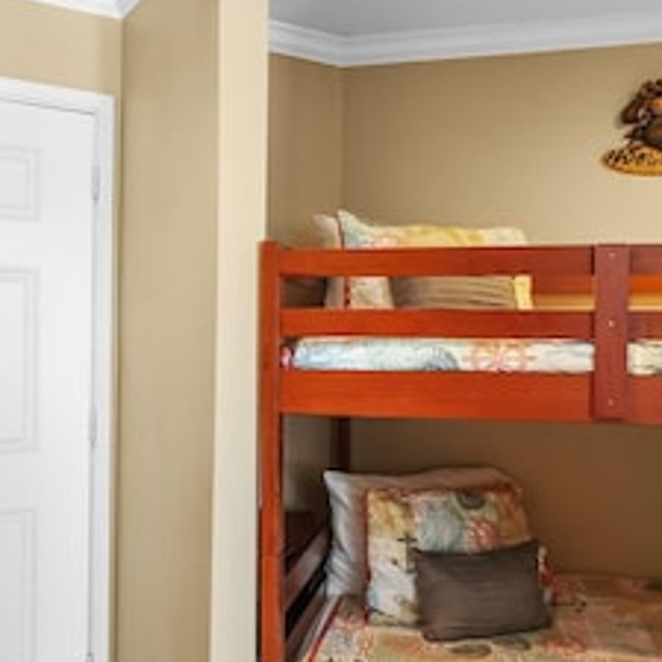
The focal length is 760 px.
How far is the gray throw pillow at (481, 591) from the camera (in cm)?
217.0
